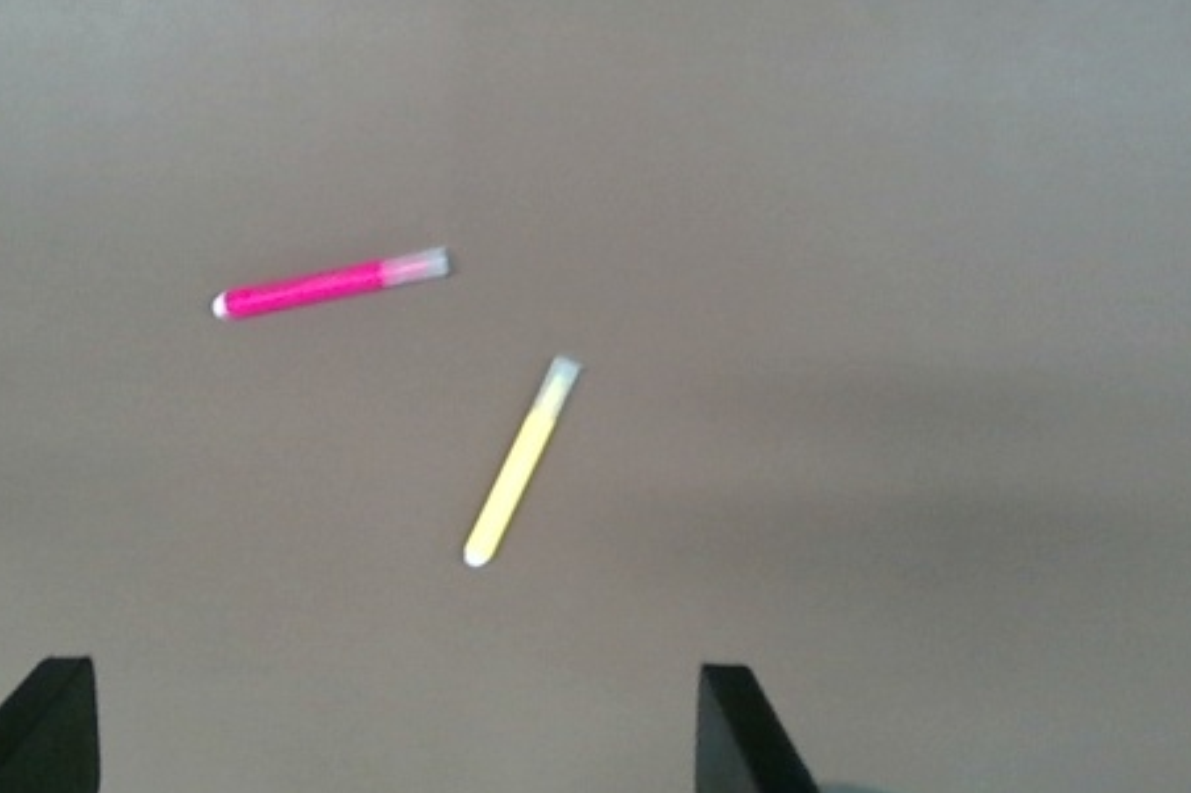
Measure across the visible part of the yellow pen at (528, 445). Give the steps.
Real size: about 13.6 cm
Opposite edges: (471, 567), (569, 360)
Size in pixels = sqrt((569 - 471)^2 + (567 - 360)^2) = 229 px
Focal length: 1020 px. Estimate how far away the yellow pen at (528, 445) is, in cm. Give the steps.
Depth = focal length * real size / size in pixels = 1020 * 13.6 / 229 = 60.6 cm
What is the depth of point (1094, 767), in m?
0.618
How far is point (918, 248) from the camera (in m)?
0.565
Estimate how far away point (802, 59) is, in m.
0.549
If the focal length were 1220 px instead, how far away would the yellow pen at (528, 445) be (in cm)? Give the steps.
Depth = focal length * real size / size in pixels = 1220 * 13.6 / 229 = 72.5 cm
